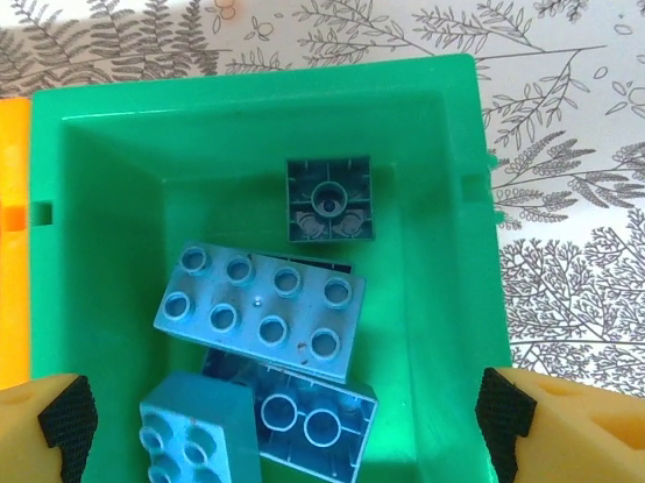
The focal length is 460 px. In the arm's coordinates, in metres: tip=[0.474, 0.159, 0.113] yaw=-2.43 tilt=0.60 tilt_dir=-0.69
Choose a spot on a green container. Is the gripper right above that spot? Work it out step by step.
Green container: at (429, 115)
Spot straight below the gripper: (302, 359)
Error right in the picture ≈ 0.039 m
Error up in the picture ≈ 0.068 m
Picture right, in the arm's axes = (cos(yaw), sin(yaw)) = (cos(-2.43), sin(-2.43)) = (-0.757, -0.653)
Picture up, in the arm's axes = (-sin(yaw), cos(yaw)) = (0.653, -0.757)
Move = error right × picture right + error up × picture up = 0.039 × (-0.757, -0.653) + 0.068 × (0.653, -0.757) = (0.015, -0.077) m
New position = tip + move = (0.474, 0.159) + (0.015, -0.077) = (0.489, 0.082) m
Distance to move = √(0.015² + (-0.077)²) = 0.078 m
Lined up (within 0.02 m)? 0.078 ≥ 0.02, so no
